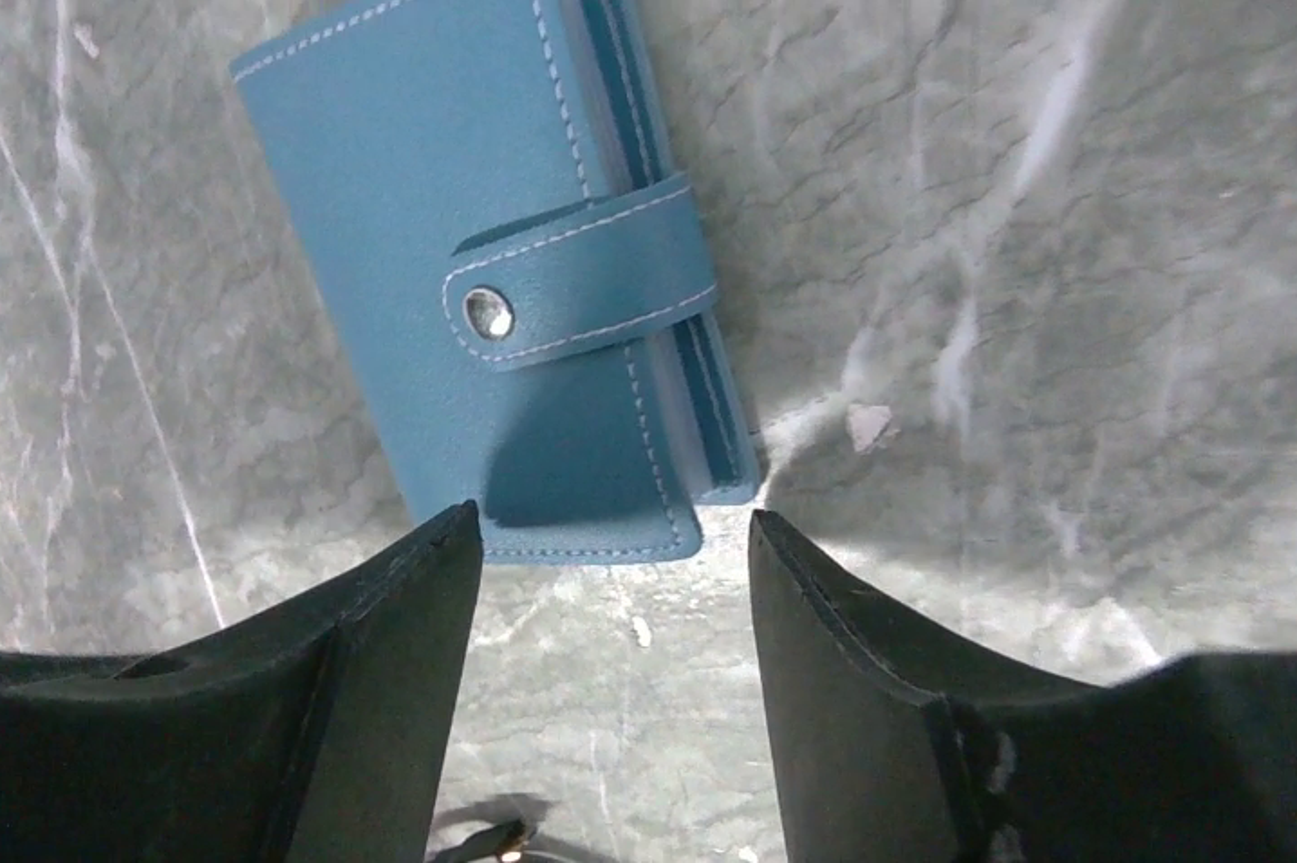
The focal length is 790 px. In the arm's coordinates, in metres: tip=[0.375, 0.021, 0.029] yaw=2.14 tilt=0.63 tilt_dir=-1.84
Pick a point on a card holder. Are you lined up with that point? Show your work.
Card holder: at (485, 190)
Going straight down, the gripper lands at: (610, 524)
Offset right in the picture ≈ -0.021 m
Offset up in the picture ≈ 0.061 m
Picture right, in the arm's axes = (cos(yaw), sin(yaw)) = (cos(2.14), sin(2.14)) = (-0.539, 0.842)
Picture up, in the arm's axes = (-sin(yaw), cos(yaw)) = (-0.842, -0.539)
Move = offset right · picture right + offset up · picture up = -0.021 · (-0.539, 0.842) + 0.061 · (-0.842, -0.539) = (-0.040, -0.051) m
Target = tip + move = (0.375, 0.021) + (-0.040, -0.051) = (0.335, -0.030) m
Length of the move = √((-0.040)² + (-0.051)²) = 0.065 m
Lined up (within 0.02 m)? 0.065 ≥ 0.02, so no
